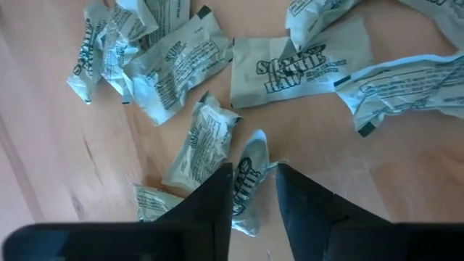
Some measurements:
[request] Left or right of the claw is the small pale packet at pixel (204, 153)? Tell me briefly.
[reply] Left, I think.
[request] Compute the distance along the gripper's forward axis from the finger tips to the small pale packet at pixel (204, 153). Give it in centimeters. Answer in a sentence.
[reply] It's 1.0 centimeters.
